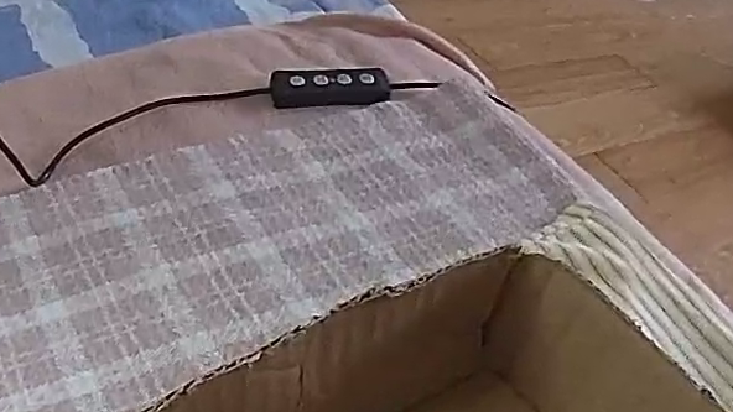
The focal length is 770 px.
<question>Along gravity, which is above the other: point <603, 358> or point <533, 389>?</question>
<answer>Point <603, 358></answer>
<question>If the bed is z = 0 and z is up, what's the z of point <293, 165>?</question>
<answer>0.0 centimetres</answer>
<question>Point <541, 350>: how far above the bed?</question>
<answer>3.2 centimetres</answer>
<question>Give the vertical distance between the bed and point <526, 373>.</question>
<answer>1.9 centimetres</answer>
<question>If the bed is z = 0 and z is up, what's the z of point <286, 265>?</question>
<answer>0.0 centimetres</answer>
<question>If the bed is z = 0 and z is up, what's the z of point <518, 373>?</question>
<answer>1.6 centimetres</answer>
